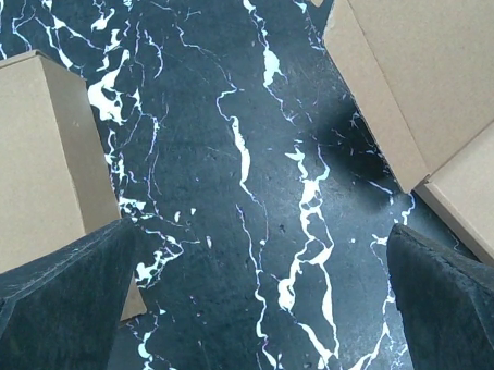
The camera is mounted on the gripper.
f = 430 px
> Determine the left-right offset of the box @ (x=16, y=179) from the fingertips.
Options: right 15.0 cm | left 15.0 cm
left 15.0 cm
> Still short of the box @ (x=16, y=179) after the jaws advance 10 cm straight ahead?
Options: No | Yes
No
